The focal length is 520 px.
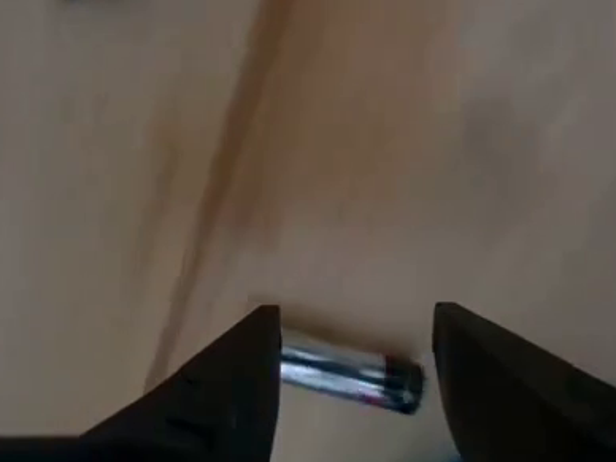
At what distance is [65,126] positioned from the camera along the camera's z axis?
116 mm

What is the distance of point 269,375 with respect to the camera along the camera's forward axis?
0.089 meters

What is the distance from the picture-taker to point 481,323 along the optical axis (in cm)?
9.3

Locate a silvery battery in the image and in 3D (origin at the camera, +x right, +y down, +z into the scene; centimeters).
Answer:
[350, 378], at (1.1, 4.0, 13.8)

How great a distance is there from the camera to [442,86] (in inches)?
4.60

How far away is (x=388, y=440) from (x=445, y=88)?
0.103m

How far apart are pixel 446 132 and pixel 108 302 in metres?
0.094

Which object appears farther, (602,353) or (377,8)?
(602,353)

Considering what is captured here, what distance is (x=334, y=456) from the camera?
0.155 m

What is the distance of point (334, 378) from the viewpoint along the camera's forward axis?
0.453ft

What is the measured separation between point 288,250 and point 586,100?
0.079 meters

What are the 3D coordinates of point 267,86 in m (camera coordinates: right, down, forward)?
(-0.009, -0.032, 0.115)

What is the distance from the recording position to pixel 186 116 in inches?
4.59

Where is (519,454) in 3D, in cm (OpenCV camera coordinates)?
(2.9, 3.1, 7.0)

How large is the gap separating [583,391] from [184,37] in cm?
9.9

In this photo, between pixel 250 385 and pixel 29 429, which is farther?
pixel 29 429

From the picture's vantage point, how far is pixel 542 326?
0.141 m

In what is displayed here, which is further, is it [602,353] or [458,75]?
[602,353]
